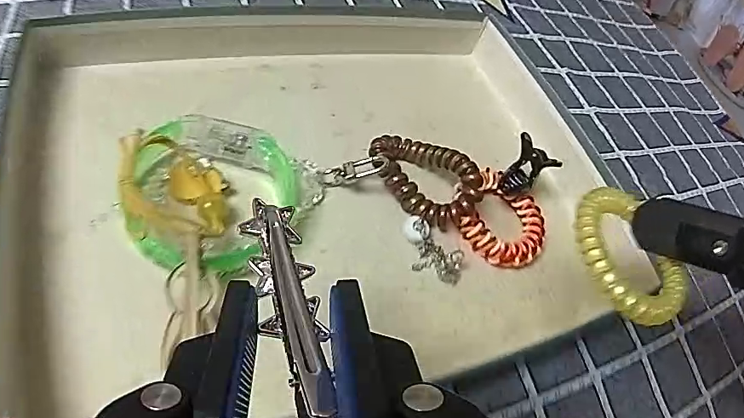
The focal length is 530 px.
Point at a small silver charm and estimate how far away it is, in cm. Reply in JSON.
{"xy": [447, 265], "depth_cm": 22.8}
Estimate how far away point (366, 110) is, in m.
0.289
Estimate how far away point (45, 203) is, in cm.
21.2
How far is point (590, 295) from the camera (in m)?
0.234
